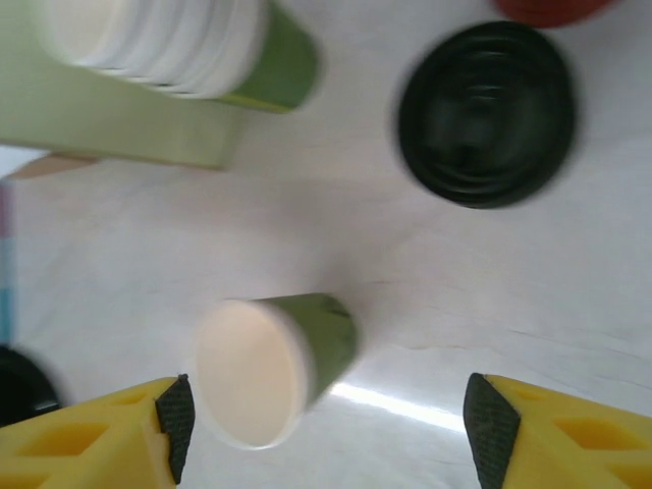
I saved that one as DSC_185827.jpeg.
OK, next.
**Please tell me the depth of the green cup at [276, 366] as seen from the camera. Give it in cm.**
21.4

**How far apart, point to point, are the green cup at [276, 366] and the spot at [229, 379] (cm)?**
3.5

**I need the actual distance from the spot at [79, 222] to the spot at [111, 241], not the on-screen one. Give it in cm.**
7.4

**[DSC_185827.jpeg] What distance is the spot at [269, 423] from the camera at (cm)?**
21.5

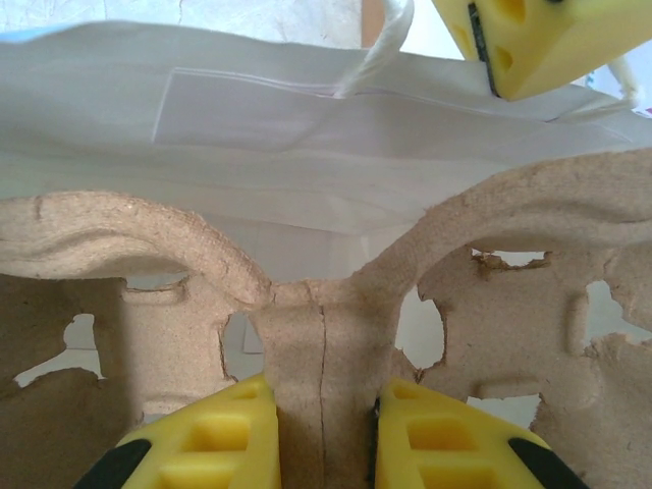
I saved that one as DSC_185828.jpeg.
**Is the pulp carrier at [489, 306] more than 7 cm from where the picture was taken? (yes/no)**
yes

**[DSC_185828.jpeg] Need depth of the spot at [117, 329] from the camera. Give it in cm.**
10.3

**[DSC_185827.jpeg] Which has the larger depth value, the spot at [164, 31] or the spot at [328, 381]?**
spot at [328, 381]

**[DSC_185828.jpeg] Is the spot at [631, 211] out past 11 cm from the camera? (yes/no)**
no

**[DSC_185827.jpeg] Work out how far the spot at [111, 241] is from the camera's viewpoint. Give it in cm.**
48.0

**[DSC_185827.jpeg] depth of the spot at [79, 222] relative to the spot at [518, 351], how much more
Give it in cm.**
26.0

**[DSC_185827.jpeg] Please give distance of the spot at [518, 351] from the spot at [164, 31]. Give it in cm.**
26.9

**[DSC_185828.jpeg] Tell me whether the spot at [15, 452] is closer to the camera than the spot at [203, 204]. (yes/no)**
yes

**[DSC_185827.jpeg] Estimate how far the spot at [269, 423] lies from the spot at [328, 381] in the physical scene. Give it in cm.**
4.8

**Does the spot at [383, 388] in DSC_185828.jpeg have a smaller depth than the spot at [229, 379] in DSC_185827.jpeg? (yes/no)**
yes

